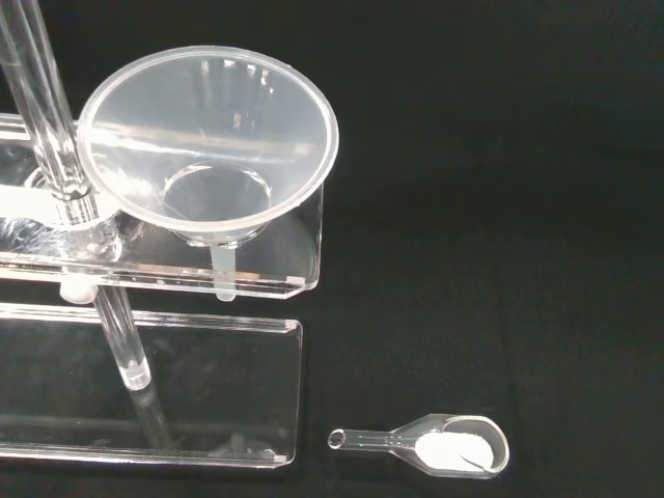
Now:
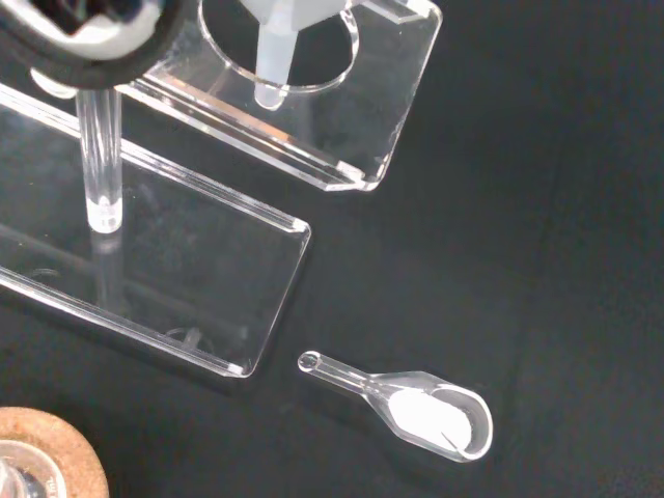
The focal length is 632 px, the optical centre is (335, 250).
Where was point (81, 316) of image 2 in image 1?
[144, 462]
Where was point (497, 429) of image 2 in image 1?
[512, 439]
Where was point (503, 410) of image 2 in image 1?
[513, 422]
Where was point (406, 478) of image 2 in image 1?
out of view
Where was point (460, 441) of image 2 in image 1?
[484, 461]
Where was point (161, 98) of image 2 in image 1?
[155, 281]
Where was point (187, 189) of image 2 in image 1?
[192, 329]
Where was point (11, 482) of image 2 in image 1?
out of view
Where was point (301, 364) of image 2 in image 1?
[331, 444]
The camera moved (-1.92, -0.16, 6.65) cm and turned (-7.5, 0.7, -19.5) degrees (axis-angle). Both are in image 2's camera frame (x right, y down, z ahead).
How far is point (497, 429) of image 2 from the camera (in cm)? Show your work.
Same point in image 1: (512, 439)
Lens distortion: small
With the camera's turn undone = (512, 439) rotated by (7.5, -0.7, 19.5) degrees = (441, 397)
Parallax in x = 441 - 497 = -56 px
Pixels from centre = 441 - 335 = 106 px
Depth = (focal length × move right - pixels from centre × move ahead) / parallax = (632 × (-1.92) - 106 × 6.65) / (-56) = (-1213.44 - 704.9) / (-56) = -1918.34 / (-56) = 34.3 cm
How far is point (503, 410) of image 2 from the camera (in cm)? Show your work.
Same point in image 1: (513, 422)
Lens distortion: small
With the camera's turn undone = (513, 422) rotated by (7.5, -0.7, 19.5) degrees = (448, 383)
Parallax in x = 448 - 503 = -55 px
Pixels from centre = 448 - 335 = 113 px
Depth = (focal length × move right - pixels from centre × move ahead) / parallax = (632 × (-1.92) - 113 × 6.65) / (-55) = (-1213.44 - 751.45) / (-55) = -1964.89 / (-55) = 35.7 cm
